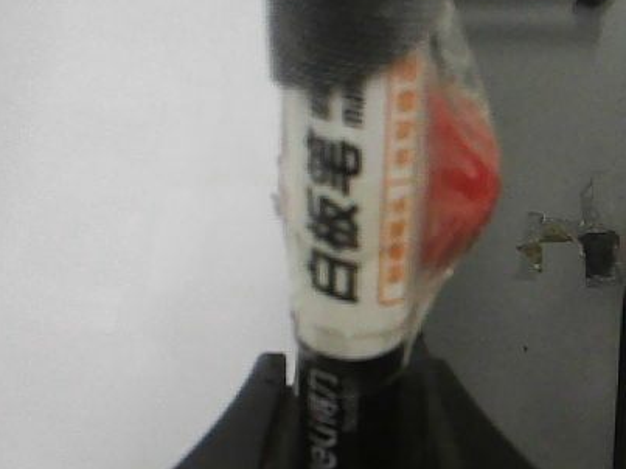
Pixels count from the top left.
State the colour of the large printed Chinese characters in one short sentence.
The large printed characters are black.

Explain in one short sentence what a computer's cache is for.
A cache keeps frequently used data close at hand so it can be accessed faster.

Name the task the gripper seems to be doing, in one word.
Grasping

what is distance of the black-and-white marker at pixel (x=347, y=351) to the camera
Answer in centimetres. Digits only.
10.5

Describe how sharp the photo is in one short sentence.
The photo is somewhat blurry and grainy.

